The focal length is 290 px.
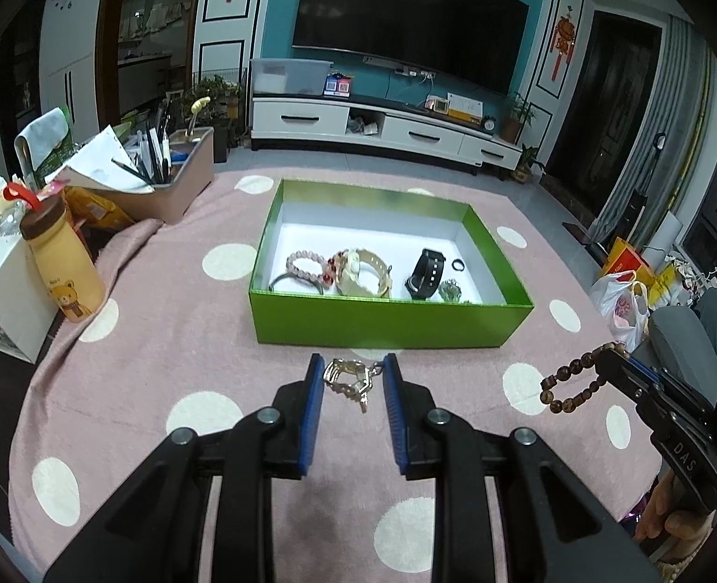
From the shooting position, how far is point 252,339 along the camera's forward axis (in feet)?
0.875

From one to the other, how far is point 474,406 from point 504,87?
2.509 metres

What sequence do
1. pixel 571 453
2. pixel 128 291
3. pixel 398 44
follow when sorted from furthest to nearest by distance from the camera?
pixel 398 44 → pixel 128 291 → pixel 571 453

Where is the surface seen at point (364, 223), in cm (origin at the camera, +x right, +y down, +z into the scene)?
(0.9, -9.9, 41.2)

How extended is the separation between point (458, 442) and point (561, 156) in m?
3.273

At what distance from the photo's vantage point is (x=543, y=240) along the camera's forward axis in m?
0.547

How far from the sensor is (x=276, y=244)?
35.5 cm

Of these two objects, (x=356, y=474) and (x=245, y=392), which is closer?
(x=356, y=474)

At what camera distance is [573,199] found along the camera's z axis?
6.803ft

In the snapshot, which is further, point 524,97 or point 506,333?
point 524,97

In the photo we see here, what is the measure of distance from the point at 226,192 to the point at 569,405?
1.770ft

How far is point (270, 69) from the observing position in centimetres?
128.0

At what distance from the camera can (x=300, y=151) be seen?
68.26 inches

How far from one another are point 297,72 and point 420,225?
5.181 feet

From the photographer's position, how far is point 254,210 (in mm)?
415

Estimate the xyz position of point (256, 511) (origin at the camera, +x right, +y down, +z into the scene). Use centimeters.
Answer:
(-2.1, 4.7, 4.5)

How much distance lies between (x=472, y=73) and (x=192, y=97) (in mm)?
1993

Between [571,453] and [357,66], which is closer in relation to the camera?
[571,453]

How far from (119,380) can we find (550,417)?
1.494 feet

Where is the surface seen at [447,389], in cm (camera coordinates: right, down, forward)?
(8.9, 9.7, 26.7)

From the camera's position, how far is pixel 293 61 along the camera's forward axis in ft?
4.141

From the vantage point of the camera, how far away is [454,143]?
180.5cm

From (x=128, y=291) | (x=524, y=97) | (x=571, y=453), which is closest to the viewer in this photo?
(x=571, y=453)
